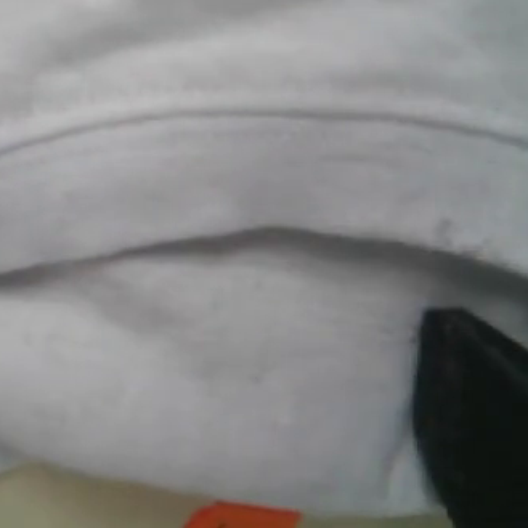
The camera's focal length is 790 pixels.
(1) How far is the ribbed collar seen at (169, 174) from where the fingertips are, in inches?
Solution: Something like 1.3 inches.
